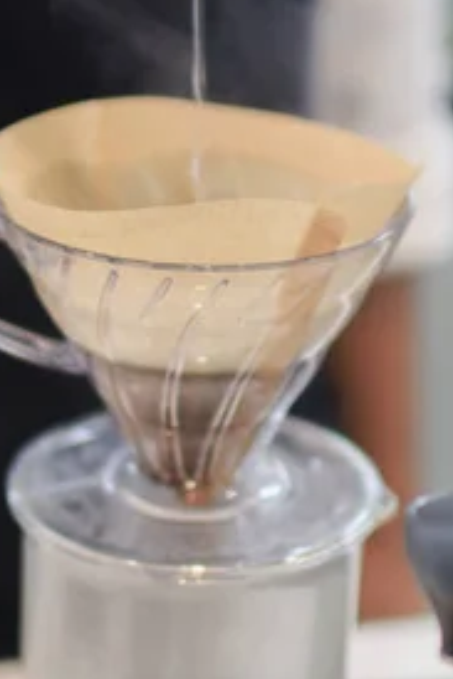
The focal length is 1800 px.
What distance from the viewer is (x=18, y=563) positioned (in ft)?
2.87

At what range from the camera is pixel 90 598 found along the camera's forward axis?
0.55 m

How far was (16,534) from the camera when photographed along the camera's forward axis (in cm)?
87

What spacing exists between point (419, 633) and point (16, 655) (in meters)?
0.20

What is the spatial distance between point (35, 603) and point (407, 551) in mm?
117

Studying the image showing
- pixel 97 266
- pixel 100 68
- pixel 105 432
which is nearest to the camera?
pixel 97 266

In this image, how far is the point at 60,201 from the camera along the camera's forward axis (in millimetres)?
562

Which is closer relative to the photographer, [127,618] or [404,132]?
[127,618]

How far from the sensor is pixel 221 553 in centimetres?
54

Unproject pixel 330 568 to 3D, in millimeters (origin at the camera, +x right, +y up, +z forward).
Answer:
(32, -69, 556)

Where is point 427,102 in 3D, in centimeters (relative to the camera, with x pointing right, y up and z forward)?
(11, 12, 94)

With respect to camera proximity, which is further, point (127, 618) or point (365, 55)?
point (365, 55)

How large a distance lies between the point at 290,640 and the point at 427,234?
42 centimetres

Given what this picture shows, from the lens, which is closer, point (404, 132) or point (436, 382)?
point (404, 132)

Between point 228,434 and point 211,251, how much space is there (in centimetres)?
7

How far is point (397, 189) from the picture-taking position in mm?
538

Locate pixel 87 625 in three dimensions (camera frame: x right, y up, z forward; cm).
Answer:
(-4, -9, 55)

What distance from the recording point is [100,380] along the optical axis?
56 cm

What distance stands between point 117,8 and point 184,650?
1.18 feet

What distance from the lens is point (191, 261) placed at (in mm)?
502

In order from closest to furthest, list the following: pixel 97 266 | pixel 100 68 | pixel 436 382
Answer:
pixel 97 266, pixel 100 68, pixel 436 382

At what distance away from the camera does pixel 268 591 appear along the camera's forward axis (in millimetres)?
541

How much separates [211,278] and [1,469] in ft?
1.27
